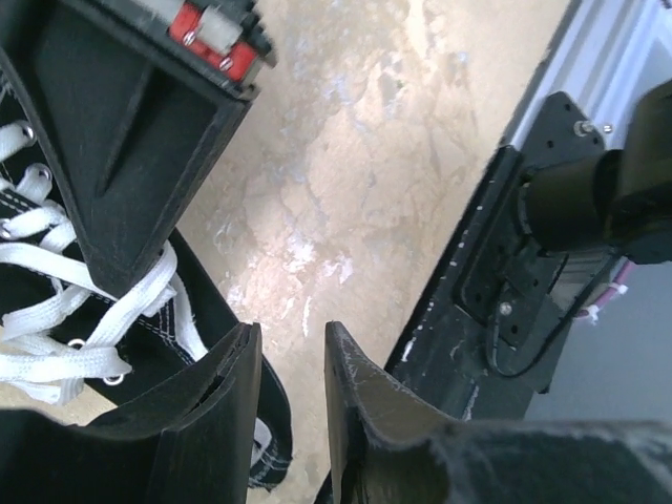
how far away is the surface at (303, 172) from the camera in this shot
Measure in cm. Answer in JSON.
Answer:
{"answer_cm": 26.4}
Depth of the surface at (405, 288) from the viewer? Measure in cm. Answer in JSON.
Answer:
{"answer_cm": 29.3}
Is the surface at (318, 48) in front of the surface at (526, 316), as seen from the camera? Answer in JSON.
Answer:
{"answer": true}
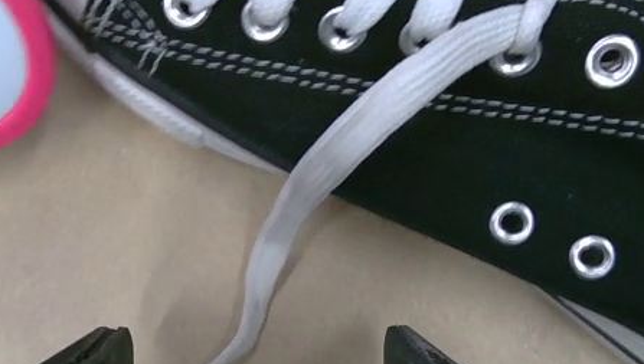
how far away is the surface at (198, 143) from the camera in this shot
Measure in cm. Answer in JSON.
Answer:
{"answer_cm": 15.4}
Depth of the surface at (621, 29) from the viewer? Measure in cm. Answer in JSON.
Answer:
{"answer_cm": 11.8}
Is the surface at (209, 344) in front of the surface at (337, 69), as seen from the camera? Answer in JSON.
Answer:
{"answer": false}
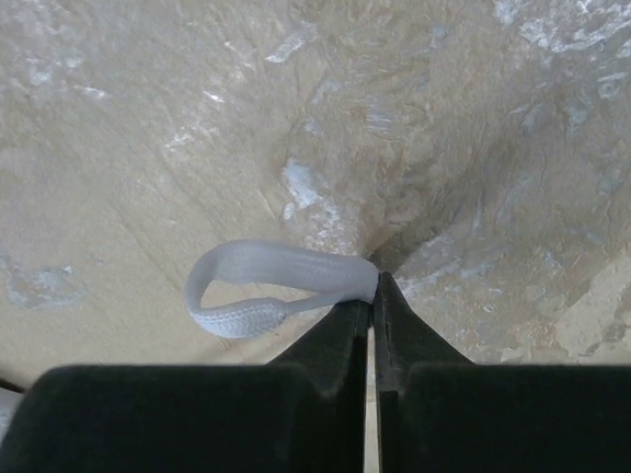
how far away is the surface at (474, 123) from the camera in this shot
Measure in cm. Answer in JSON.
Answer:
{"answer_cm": 11.5}
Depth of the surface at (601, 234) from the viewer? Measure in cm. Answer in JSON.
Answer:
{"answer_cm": 13.0}
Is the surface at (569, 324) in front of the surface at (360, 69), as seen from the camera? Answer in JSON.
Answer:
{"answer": false}
